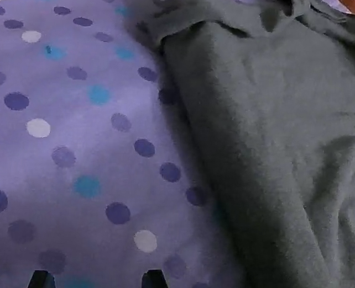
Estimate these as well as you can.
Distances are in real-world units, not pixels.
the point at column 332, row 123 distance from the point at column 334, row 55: 15.5cm
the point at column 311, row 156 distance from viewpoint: 25.7cm
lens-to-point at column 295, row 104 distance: 28.7cm
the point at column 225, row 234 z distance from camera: 18.3cm
